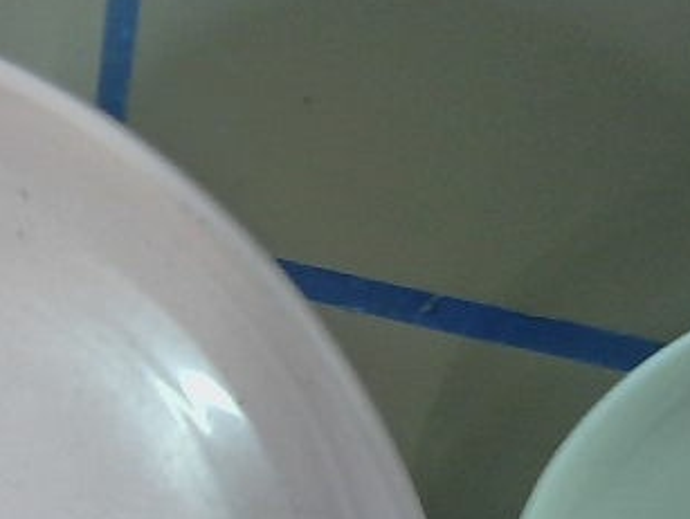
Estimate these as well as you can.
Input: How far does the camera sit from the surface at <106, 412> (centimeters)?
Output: Maybe 17.4 cm.
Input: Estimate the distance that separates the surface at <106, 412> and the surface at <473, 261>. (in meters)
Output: That's roughly 0.129 m.
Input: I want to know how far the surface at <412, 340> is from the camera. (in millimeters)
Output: 286 mm.
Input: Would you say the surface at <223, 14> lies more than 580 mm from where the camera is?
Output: No.
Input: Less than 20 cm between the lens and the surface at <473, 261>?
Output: No.
